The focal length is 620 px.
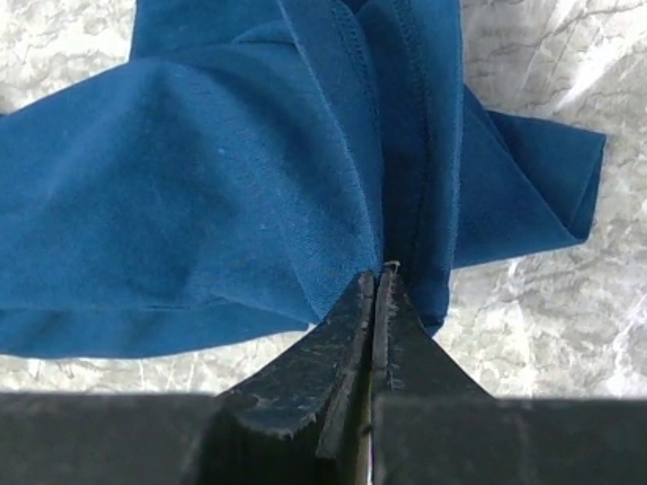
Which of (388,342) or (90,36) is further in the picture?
(90,36)

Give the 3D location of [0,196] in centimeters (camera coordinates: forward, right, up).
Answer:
(24.8, -12.1, 1.8)

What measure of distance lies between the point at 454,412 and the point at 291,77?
0.187m

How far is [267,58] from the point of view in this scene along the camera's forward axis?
21.4cm

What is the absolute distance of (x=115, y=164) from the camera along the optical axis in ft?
0.723

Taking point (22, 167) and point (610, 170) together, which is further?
point (22, 167)

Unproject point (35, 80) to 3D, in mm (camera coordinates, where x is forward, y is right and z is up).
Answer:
(274, -121, 69)

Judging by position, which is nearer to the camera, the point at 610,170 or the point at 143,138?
the point at 610,170

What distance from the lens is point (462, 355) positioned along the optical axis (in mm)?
234

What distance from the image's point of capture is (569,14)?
189mm

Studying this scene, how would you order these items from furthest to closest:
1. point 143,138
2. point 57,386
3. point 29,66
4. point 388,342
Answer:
point 57,386 → point 29,66 → point 143,138 → point 388,342

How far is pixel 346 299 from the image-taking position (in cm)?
12.6

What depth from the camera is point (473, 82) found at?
20.6cm

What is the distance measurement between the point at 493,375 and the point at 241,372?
10.8 centimetres

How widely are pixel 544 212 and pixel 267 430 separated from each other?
17.4 cm

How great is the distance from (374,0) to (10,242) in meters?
0.153

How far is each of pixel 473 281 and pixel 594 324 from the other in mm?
46

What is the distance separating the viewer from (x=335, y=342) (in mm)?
101

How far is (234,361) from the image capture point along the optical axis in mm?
274

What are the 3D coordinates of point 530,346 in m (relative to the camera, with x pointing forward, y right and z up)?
(0.223, 0.077, -0.039)

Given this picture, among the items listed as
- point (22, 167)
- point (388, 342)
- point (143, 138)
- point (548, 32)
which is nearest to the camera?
point (388, 342)

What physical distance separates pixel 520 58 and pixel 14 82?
0.700 ft

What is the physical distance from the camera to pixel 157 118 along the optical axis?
0.711ft
